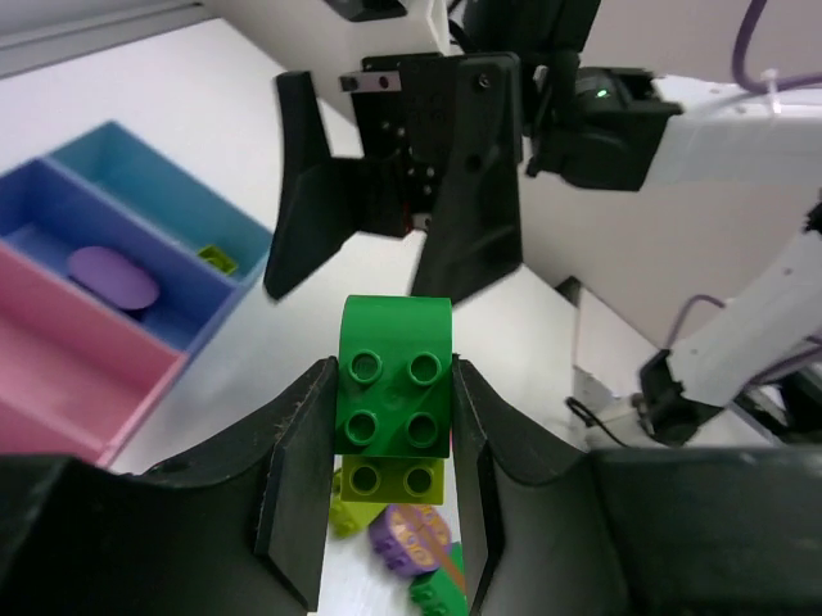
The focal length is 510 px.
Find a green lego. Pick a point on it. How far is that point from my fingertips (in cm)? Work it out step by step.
Where the fingertips would meet: at (392, 371), depth: about 14.9 cm
Green lego: at (394, 386), depth: about 13.9 cm
Ahead = object depth - fingertip depth = 13.9 - 14.9 = -1.0 cm
Right of the fingertips: about 0.1 cm
Down from the fingertips: about 0.3 cm
Straight-line distance = sqrt(ahead^2 + right^2 + down^2) = sqrt((-1.0)^2 + 0.1^2 + 0.3^2) = 1.0 cm
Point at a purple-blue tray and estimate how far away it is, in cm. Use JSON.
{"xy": [52, 231], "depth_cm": 39.2}
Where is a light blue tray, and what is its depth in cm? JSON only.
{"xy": [156, 180], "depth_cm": 43.2}
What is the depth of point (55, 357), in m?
0.349
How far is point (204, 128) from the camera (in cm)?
56.8
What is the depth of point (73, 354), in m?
0.356
